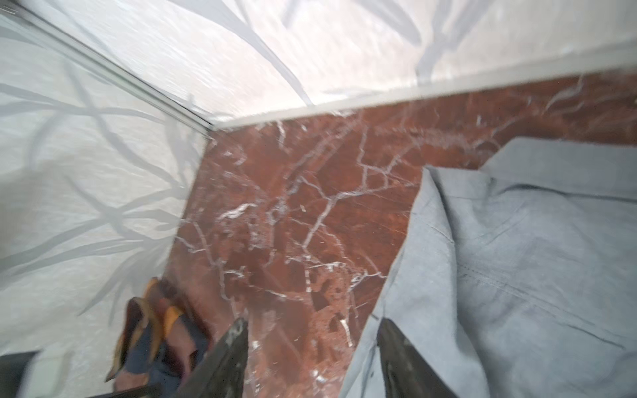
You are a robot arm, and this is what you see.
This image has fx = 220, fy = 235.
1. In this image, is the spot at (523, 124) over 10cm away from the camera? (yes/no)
Yes
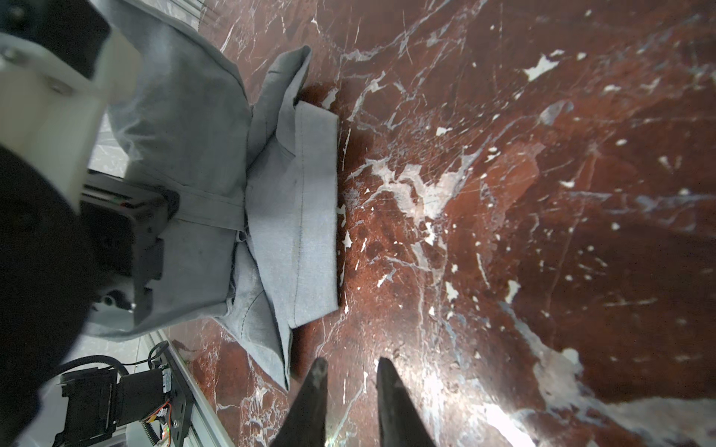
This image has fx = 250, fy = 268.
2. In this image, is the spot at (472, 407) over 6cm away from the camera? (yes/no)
Yes
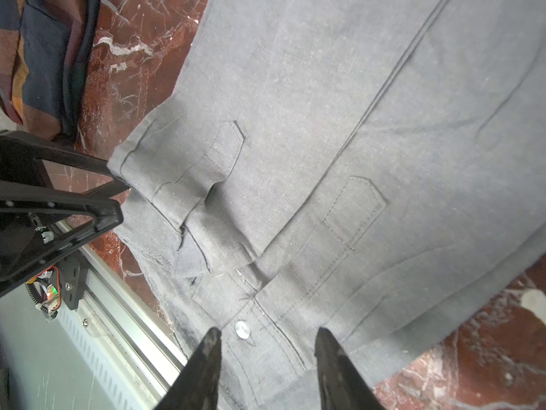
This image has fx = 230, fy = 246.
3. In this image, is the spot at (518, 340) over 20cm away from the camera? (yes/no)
No
